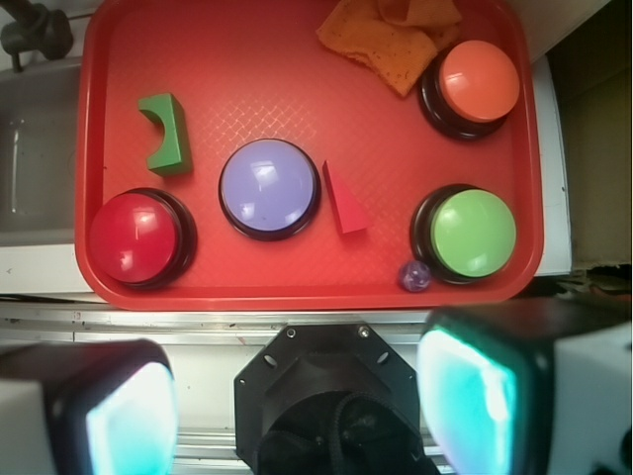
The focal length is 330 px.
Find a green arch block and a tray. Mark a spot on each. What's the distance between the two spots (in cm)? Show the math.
Green arch block: at (167, 134), depth ≈ 25.8 cm
Tray: at (257, 70), depth ≈ 28.6 cm
Gap across the image ≈ 9.5 cm
Depth gap = 28.6 − 25.8 = 2.8 cm
Total distance = √(gap across the image² + depth gap²) = √(9.5² + 2.8²) = 9.9 cm
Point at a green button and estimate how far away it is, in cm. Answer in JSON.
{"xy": [474, 232], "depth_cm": 24.9}
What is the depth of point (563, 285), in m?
0.299
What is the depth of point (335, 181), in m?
0.257
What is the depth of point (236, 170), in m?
0.248
